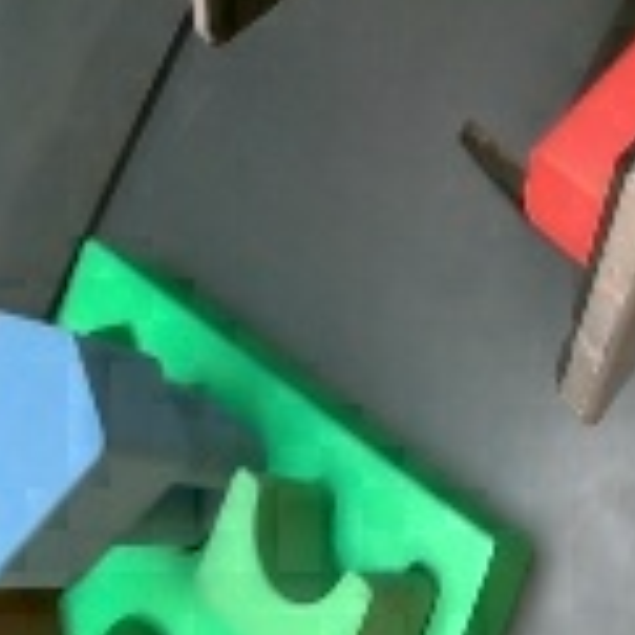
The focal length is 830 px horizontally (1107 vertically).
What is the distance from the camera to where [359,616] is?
0.248 meters

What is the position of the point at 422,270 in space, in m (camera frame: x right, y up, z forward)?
(0.047, 0.016, 0.365)

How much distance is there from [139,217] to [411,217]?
16.5cm

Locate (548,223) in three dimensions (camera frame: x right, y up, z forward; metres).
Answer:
(0.075, 0.023, 0.265)

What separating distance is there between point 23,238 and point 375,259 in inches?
8.20

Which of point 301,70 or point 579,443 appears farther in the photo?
point 301,70

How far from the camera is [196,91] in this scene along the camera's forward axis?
448 mm

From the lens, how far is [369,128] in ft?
1.275

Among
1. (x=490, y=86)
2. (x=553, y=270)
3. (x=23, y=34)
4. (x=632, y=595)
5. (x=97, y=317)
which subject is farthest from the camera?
(x=23, y=34)

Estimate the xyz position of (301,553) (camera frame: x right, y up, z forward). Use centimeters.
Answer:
(-0.5, -6.3, 29.1)

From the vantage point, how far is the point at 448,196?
1.191ft

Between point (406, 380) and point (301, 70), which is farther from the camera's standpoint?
point (301, 70)

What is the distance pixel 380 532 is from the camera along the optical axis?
304mm

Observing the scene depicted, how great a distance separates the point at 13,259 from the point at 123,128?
0.272 ft

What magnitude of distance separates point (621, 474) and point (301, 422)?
0.125 meters

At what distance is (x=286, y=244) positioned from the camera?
0.404 m

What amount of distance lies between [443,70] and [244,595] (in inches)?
7.93

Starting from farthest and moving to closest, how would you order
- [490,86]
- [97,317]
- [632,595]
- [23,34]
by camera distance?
[23,34] > [97,317] > [490,86] > [632,595]

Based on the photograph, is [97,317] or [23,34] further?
[23,34]

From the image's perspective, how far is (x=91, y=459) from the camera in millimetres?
244

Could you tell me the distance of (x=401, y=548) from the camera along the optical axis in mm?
298

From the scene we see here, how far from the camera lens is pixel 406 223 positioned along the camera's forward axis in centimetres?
37.2

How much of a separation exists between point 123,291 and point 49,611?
0.371 ft
